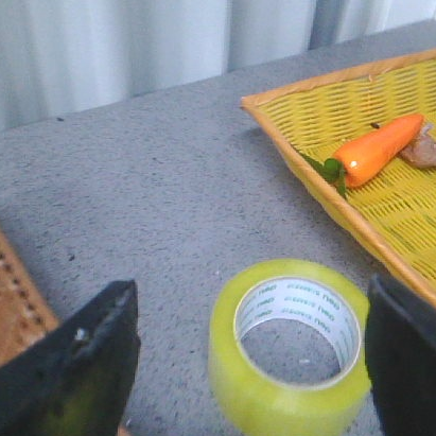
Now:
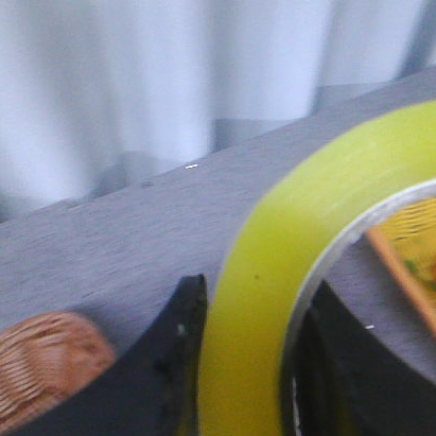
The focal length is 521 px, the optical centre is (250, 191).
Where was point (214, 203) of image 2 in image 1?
[125, 132]
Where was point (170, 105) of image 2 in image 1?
[80, 42]
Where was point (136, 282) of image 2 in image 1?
[39, 188]
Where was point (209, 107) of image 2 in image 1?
[118, 46]
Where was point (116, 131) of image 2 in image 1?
[30, 70]
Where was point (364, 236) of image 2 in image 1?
[268, 154]
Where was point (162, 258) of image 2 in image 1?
[68, 171]
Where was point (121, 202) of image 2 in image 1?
[32, 131]
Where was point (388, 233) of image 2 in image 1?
[284, 137]
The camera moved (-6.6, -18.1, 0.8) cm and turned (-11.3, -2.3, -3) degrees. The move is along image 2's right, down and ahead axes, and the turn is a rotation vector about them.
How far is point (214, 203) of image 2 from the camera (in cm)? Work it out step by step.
Match in image 1: (125, 132)
Lens distortion: small
Without the rotation = (125, 132) rotated by (11.3, 2.3, 3) degrees = (148, 19)
Disparity in y = 19 - 203 = -184 px
Pixels from centre = 19 - 191 = -172 px
Depth = (focal length * move down - pixels from centre * move ahead) / disparity = (521 * (-18.1) - (-172) * 0.8) / (-184) = (-9430.1 - (-137.6)) / (-184) = -9292.5 / (-184) = 50.5 cm
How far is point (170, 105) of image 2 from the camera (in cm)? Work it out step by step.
Match in image 1: (80, 42)
Lens distortion: small
Without the rotation = (80, 42) rotated by (11.3, 2.3, 3) degrees = (101, -84)
Disparity in y = -84 - 105 = -189 px
Pixels from centre = -84 - 191 = -275 px
Depth = (focal length * move down - pixels from centre * move ahead) / disparity = (521 * (-18.1) - (-275) * 0.8) / (-189) = (-9430.1 - (-220)) / (-189) = -9210.1 / (-189) = 48.7 cm
